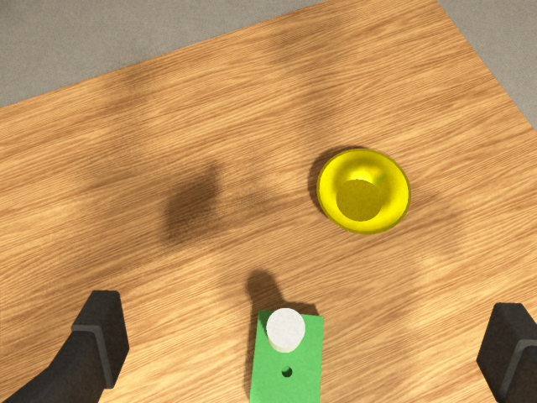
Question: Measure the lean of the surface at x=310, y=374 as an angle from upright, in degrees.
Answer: Approx. 90 deg

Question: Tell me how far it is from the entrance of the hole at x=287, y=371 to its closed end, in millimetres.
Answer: Approx. 10 mm

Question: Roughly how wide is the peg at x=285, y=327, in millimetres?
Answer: Approx. 31 mm

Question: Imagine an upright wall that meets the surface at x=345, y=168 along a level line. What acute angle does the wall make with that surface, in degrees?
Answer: Approx. 39 deg

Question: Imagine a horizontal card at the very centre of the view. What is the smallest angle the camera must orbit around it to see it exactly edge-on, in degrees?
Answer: Approx. 68 deg

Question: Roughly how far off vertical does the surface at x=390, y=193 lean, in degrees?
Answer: Approx. 45 deg

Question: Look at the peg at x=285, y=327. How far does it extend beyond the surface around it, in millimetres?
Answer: Approx. 61 mm

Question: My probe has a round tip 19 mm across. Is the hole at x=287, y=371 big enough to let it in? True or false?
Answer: False

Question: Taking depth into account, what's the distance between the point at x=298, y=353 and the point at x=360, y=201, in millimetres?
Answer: Approx. 177 mm

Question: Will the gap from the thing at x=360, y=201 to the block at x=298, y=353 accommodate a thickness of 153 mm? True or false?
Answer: False

